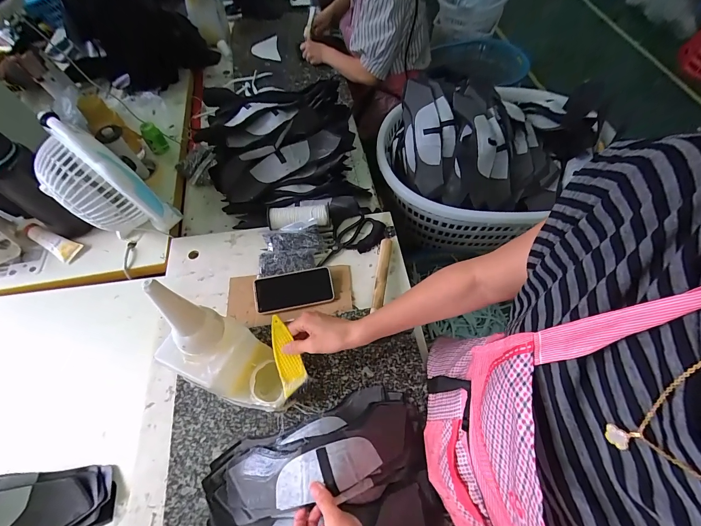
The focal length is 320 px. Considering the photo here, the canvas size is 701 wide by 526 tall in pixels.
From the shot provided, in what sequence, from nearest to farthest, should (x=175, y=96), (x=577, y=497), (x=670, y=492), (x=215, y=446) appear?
(x=670, y=492) → (x=577, y=497) → (x=215, y=446) → (x=175, y=96)

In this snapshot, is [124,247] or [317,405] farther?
[124,247]

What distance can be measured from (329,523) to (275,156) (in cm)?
70.5

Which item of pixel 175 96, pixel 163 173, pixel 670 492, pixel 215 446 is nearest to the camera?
pixel 670 492

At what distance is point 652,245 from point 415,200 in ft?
2.146

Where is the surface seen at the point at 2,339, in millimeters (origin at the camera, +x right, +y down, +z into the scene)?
(-749, 165, 690)

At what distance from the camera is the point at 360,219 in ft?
2.539

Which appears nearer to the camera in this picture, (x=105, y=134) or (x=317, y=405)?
(x=317, y=405)

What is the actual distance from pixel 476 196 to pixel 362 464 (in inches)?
26.59

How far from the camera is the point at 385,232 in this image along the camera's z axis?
2.488ft

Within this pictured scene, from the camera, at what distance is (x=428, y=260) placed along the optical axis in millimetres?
1294

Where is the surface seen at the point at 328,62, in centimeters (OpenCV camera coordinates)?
(-7.7, -70.6, 112.6)

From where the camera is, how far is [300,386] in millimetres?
505

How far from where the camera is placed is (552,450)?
0.221 meters

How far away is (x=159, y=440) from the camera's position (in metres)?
0.548

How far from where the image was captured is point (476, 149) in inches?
31.66

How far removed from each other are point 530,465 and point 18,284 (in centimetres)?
101.4

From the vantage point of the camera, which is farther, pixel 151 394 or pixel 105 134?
pixel 105 134

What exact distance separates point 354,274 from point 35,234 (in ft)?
2.524

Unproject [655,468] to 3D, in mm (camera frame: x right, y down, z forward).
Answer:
(174, 117, 182)

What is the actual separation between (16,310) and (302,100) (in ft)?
2.703

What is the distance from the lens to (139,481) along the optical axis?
522mm

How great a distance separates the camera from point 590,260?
0.240 metres
